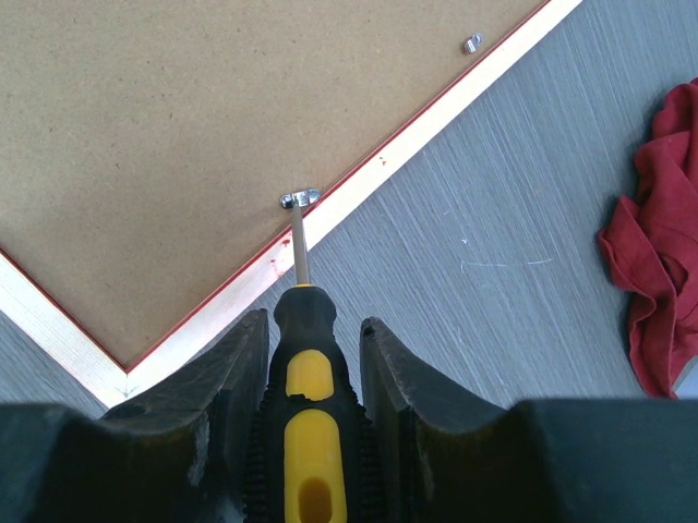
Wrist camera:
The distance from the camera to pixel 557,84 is 37.1cm.
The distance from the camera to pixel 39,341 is 19.3cm.
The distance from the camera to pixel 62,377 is 21.3cm.
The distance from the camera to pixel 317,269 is 27.8cm.
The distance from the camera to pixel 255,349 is 11.7cm.
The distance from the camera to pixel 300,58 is 25.5cm.
